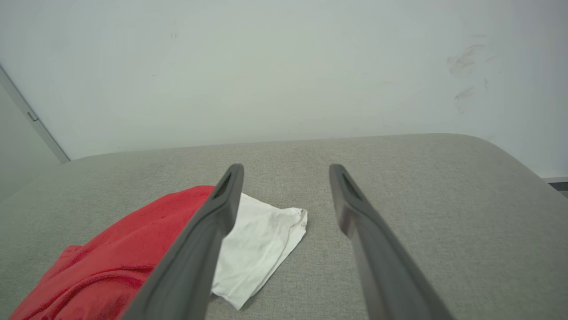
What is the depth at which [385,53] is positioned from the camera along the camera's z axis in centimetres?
53.7

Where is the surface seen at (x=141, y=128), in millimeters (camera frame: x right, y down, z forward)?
(-477, -96, 721)

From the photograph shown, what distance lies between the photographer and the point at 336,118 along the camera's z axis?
0.635m

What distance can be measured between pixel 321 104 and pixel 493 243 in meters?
0.475

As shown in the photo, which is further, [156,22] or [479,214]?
[156,22]

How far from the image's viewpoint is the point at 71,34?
583 millimetres

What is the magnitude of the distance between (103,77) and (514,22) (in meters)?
1.110

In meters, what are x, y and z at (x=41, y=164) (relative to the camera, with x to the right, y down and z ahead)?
(-0.912, 0.031, 0.770)

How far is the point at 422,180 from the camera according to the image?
0.329 metres

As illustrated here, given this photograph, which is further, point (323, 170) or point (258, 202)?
point (323, 170)

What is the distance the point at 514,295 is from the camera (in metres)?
0.187

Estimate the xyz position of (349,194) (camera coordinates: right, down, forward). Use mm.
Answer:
(26, 15, 87)

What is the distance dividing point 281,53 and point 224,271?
0.515m

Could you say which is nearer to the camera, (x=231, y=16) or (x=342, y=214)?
(x=342, y=214)

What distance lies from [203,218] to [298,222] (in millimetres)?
222

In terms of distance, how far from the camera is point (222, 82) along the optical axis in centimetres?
61.3

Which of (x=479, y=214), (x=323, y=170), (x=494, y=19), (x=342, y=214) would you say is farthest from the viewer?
(x=494, y=19)

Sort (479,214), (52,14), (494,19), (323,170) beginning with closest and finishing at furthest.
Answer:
(479,214), (323,170), (494,19), (52,14)

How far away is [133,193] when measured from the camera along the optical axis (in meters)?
0.386

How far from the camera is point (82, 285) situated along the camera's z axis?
0.191 meters

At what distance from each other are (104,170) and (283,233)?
0.475m

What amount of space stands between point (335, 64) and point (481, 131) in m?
0.471

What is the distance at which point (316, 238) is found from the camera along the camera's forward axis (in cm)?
26.1
